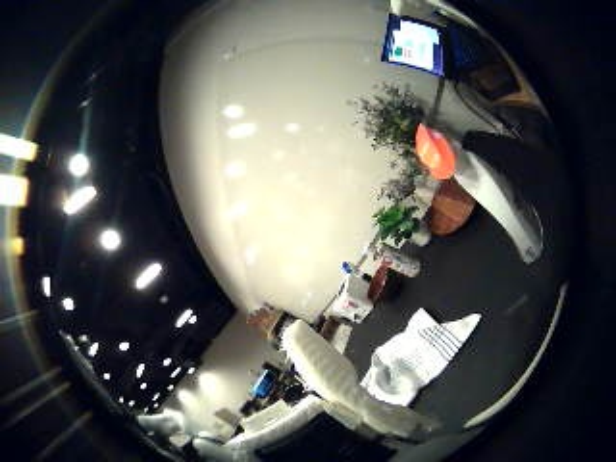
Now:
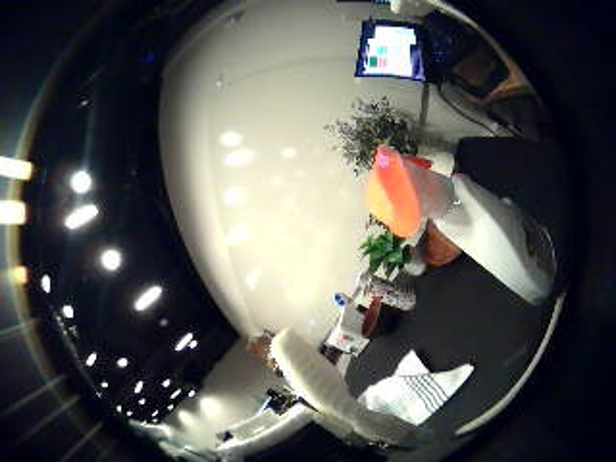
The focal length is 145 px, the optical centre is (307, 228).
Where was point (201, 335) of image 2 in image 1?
[200, 310]
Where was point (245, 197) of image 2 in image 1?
[254, 167]
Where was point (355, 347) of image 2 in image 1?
[358, 314]
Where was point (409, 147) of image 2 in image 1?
hidden
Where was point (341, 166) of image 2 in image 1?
[358, 141]
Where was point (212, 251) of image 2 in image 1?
[214, 224]
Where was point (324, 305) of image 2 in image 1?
[324, 277]
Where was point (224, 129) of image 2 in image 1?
[232, 101]
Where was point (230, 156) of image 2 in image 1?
[240, 126]
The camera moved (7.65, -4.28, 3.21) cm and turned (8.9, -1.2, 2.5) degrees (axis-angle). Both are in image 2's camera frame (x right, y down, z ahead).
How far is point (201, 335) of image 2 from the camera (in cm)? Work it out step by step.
Match in image 1: (200, 310)
Lens distortion: too large to triangulate
Depth by eye ≈ 325.0 cm
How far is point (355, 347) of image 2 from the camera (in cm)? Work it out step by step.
Match in image 1: (358, 314)
Lens distortion: too large to triangulate
Depth by eye ≈ 59.6 cm
